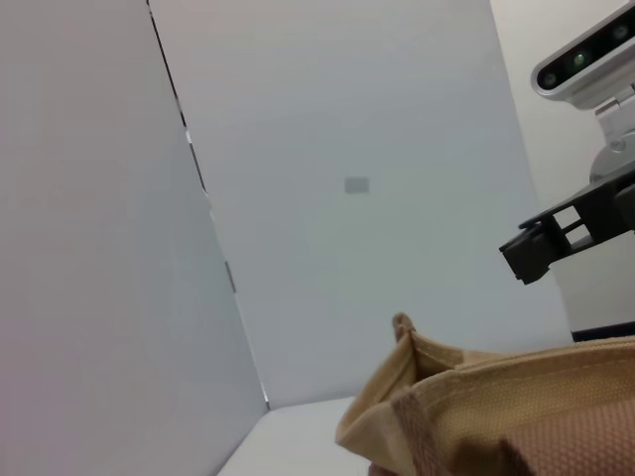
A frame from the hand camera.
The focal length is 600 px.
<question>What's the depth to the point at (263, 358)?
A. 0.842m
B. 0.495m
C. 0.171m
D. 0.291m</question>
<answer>A</answer>
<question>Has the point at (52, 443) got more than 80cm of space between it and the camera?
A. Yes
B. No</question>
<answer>B</answer>
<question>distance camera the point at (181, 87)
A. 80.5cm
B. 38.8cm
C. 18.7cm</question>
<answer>A</answer>
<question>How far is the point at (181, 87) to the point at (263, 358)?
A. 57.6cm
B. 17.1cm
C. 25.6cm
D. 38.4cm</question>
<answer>D</answer>
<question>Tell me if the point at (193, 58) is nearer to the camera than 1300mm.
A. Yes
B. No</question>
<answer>A</answer>
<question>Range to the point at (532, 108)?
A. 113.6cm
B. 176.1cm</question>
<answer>B</answer>
